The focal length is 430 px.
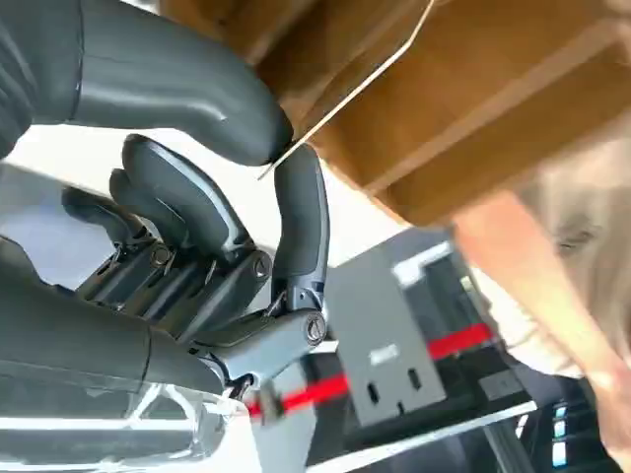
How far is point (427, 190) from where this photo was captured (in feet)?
0.626

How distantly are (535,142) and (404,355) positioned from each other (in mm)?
873

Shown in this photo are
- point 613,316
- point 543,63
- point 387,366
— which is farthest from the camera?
point 387,366

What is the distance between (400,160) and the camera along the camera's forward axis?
0.166 m

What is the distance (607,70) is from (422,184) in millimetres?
76

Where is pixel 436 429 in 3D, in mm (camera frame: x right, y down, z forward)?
(244, 392, 878)

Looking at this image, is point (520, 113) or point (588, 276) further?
point (588, 276)

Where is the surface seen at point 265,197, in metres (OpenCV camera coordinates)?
(-0.045, -0.035, 0.382)

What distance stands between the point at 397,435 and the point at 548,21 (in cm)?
90.9

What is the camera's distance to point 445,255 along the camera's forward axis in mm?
3033

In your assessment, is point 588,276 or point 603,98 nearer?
point 603,98

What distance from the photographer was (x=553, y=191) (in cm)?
68.0

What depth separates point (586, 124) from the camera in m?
0.162

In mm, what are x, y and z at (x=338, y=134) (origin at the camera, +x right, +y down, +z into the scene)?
(9, -43, 181)

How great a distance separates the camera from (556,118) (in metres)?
0.167

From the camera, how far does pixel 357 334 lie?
40.67 inches

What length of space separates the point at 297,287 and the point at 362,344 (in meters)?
0.927

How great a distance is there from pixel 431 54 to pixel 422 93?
0.015 meters

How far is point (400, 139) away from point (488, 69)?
37mm

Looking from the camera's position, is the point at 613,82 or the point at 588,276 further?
the point at 588,276

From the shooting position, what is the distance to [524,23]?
0.489 feet

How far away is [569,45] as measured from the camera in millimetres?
141

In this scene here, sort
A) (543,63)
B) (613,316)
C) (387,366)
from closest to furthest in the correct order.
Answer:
1. (543,63)
2. (613,316)
3. (387,366)
